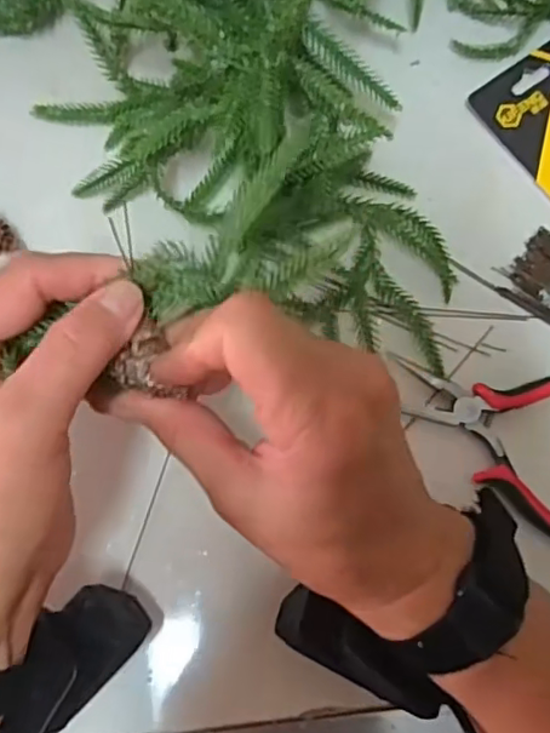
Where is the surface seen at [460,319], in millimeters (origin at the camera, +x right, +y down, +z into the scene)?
(94, -24, 352)

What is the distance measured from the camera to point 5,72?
0.380 metres

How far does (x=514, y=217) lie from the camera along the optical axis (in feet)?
1.206

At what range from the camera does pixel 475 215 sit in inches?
14.55

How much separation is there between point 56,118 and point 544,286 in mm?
271

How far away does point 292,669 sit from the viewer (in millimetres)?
307

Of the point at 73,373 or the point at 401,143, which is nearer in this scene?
the point at 73,373

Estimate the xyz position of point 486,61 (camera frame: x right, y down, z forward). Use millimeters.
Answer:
(118, -171, 392)

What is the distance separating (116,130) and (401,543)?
10.34 inches

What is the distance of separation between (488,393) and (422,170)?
0.422 ft

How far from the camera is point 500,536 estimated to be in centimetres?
26.9

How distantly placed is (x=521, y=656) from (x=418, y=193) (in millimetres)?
235

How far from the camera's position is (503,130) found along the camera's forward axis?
378 millimetres

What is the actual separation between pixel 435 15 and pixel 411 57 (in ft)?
0.106

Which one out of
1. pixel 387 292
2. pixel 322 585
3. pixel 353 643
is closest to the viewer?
pixel 322 585

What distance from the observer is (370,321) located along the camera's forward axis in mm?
335

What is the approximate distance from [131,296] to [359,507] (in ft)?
0.326

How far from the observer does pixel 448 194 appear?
372 mm

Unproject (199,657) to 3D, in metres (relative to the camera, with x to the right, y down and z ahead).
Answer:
(-0.034, 0.131, 0.310)

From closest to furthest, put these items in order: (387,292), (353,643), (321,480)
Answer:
(321,480), (353,643), (387,292)

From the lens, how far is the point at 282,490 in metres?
0.217

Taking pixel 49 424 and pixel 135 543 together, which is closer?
pixel 49 424

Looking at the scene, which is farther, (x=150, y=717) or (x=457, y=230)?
(x=457, y=230)
